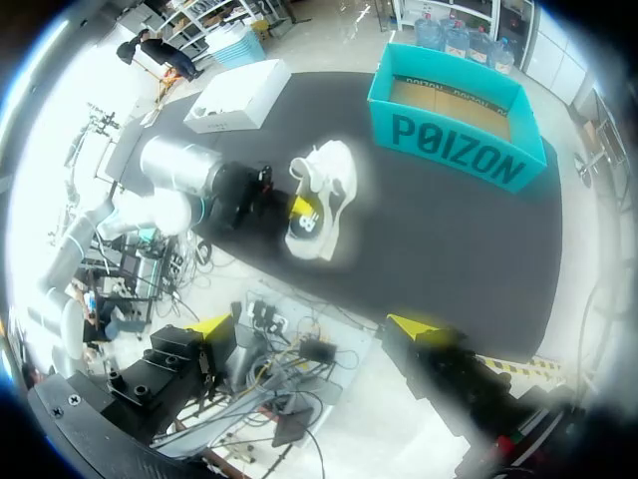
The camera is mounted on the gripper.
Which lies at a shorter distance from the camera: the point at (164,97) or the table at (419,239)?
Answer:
The table at (419,239)
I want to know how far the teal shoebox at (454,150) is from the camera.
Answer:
13.5 inches
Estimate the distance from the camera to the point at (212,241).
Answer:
23.2 inches
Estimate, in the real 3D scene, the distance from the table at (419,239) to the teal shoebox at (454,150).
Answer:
8.5 inches
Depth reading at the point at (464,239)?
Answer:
14.6 inches
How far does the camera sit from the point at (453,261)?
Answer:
14.7 inches
